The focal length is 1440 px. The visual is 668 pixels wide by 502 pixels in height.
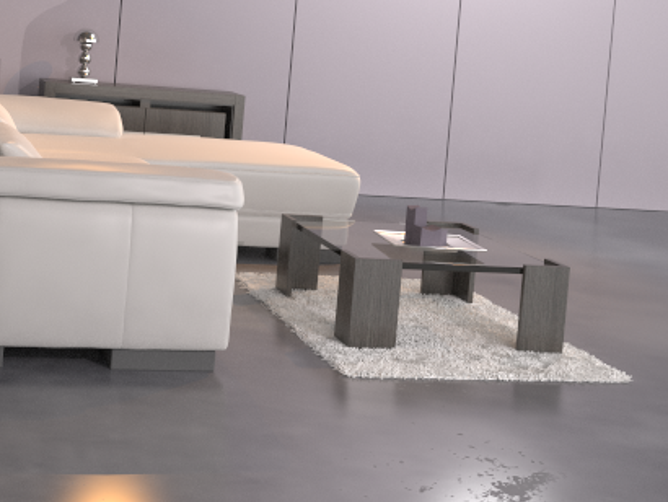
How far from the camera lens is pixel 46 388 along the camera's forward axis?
3667 mm

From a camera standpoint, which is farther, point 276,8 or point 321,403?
point 276,8

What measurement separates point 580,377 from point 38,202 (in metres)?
1.65

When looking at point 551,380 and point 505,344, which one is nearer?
point 551,380

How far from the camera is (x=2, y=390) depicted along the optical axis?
11.9ft

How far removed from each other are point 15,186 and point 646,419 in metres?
1.76

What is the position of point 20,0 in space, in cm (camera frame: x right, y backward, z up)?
(-171, -773, 135)

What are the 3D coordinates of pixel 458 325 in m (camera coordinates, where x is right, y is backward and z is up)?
(0.41, -4.86, -0.24)

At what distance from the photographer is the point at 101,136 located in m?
6.18

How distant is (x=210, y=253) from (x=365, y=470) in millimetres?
896

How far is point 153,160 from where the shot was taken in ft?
18.5

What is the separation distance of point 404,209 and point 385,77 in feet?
2.89

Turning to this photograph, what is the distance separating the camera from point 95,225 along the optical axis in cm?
380

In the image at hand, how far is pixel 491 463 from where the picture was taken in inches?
133

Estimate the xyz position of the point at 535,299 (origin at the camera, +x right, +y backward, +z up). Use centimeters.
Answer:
(62, -452, -14)

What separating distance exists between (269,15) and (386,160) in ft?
3.63

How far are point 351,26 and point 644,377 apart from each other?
4284 millimetres

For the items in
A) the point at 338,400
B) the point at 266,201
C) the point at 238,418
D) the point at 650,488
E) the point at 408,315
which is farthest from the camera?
the point at 266,201

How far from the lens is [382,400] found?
3858mm

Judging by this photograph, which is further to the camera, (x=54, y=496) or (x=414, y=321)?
(x=414, y=321)

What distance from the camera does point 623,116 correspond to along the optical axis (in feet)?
29.0

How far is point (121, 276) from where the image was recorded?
3840mm

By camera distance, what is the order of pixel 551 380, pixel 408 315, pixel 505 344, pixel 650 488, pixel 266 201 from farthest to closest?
pixel 266 201, pixel 408 315, pixel 505 344, pixel 551 380, pixel 650 488
